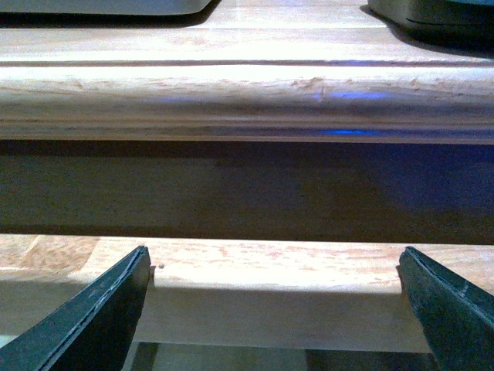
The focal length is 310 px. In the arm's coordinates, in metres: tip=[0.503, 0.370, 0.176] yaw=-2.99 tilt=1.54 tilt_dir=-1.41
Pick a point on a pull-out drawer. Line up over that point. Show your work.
Pull-out drawer: at (270, 286)
Spot straight below the gripper: (271, 274)
Offset right in the image: about -0.001 m
Offset up in the image: about -0.004 m
Image right, in the arm's axes = (cos(yaw), sin(yaw)) = (cos(-2.99), sin(-2.99)) = (-0.989, -0.151)
Image up, in the arm's axes = (-sin(yaw), cos(yaw)) = (0.151, -0.989)
Move = offset right * image right + offset up * image up = -0.001 * (-0.989, -0.151) + (-0.004) * (0.151, -0.989) = (0.000, 0.004) m
New position = tip + move = (0.503, 0.370) + (0.000, 0.004) = (0.503, 0.374) m
Distance to move = sqrt(0.000^2 + 0.004^2) = 0.004 m
Lined up before the move (within 0.02 m)? 0.004 < 0.02, so yes
